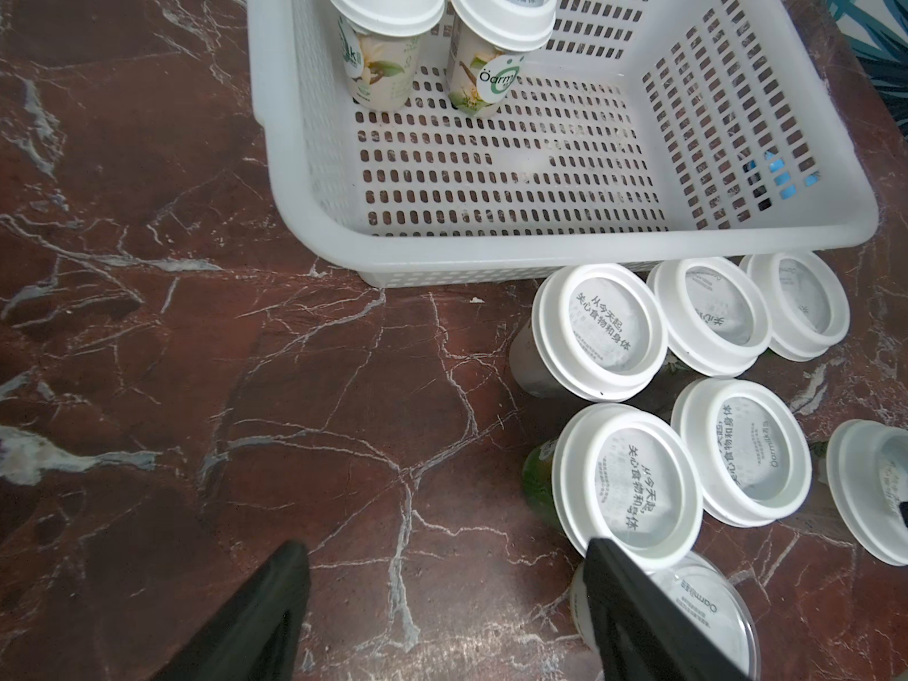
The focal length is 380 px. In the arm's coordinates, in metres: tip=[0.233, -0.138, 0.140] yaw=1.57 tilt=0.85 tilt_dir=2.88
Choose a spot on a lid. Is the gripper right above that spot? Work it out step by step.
Lid: pixel (709, 296)
Where the gripper would land: (379, 516)
Offset right in the picture: about 0.184 m
Offset up in the picture: about 0.115 m
Picture right, in the arm's axes = (cos(yaw), sin(yaw)) = (cos(1.57), sin(1.57)) = (0.001, 1.000)
Picture up, in the arm's axes = (-sin(yaw), cos(yaw)) = (-1.000, 0.001)
Move = offset right * picture right + offset up * picture up = 0.184 * (0.001, 1.000) + 0.115 * (-1.000, 0.001) = (-0.115, 0.184) m
Target = tip + move = (0.233, -0.138) + (-0.115, 0.184) = (0.118, 0.046) m
Length of the move = sqrt((-0.115)^2 + 0.184^2) = 0.217 m
Lined up (within 0.02 m)? 0.217 >= 0.02, so no
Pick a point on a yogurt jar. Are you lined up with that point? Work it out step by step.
Yogurt jar: pixel (501, 29)
Where the gripper would land: (379, 516)
Offset right in the picture: about 0.051 m
Offset up in the picture: about 0.264 m
Picture right, in the arm's axes = (cos(yaw), sin(yaw)) = (cos(1.57), sin(1.57)) = (0.001, 1.000)
Picture up, in the arm's axes = (-sin(yaw), cos(yaw)) = (-1.000, 0.001)
Move = offset right * picture right + offset up * picture up = 0.051 * (0.001, 1.000) + 0.264 * (-1.000, 0.001) = (-0.264, 0.051) m
Target = tip + move = (0.233, -0.138) + (-0.264, 0.051) = (-0.031, -0.087) m
Length of the move = sqrt((-0.264)^2 + 0.051^2) = 0.269 m
Lined up (within 0.02 m)? 0.269 >= 0.02, so no
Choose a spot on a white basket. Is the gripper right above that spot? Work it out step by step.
White basket: pixel (664, 143)
Where the gripper would land: (379, 516)
Offset right in the picture: about 0.235 m
Offset up in the picture: about 0.283 m
Picture right, in the arm's axes = (cos(yaw), sin(yaw)) = (cos(1.57), sin(1.57)) = (0.001, 1.000)
Picture up, in the arm's axes = (-sin(yaw), cos(yaw)) = (-1.000, 0.001)
Move = offset right * picture right + offset up * picture up = 0.235 * (0.001, 1.000) + 0.283 * (-1.000, 0.001) = (-0.283, 0.235) m
Target = tip + move = (0.233, -0.138) + (-0.283, 0.235) = (-0.050, 0.097) m
Length of the move = sqrt((-0.283)^2 + 0.235^2) = 0.368 m
Lined up (within 0.02 m)? 0.368 >= 0.02, so no
